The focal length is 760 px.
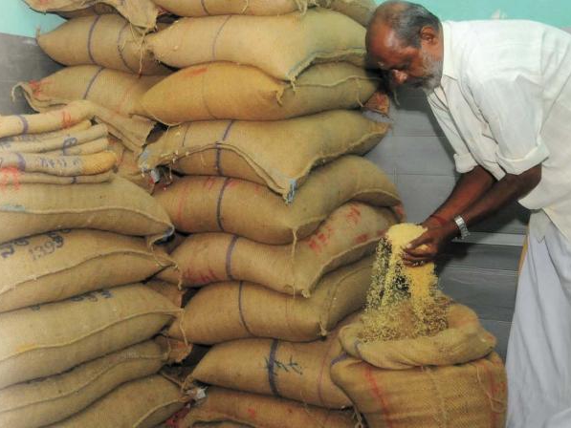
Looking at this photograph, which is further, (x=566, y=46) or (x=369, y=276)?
(x=369, y=276)

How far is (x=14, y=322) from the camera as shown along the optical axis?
2233 millimetres

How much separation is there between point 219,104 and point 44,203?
0.80 meters

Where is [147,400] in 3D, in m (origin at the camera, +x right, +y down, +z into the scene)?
(-0.50, 0.67, 2.74)

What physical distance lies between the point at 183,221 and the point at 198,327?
0.41 m

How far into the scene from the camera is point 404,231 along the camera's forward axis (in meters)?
2.45

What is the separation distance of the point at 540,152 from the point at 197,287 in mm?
1472

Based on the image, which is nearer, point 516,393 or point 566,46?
point 566,46

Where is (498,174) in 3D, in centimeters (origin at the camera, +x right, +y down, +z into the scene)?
(70, -13, 247)

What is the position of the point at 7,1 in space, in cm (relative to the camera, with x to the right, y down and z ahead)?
(-112, -86, 308)

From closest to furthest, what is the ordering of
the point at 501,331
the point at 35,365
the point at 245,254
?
the point at 35,365 < the point at 245,254 < the point at 501,331

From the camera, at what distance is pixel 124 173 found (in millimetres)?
2982

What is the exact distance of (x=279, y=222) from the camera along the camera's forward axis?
8.73ft

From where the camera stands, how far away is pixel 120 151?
3043mm

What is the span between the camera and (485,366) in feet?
7.63

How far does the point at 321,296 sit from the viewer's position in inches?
109

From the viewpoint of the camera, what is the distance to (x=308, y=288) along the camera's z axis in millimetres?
2659

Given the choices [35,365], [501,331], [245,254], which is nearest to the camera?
[35,365]

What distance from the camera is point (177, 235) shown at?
10.3 feet

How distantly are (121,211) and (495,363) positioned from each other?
1.32 m

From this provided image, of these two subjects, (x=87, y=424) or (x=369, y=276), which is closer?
(x=87, y=424)

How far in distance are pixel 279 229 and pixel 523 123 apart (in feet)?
3.03

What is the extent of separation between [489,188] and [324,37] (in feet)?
2.70
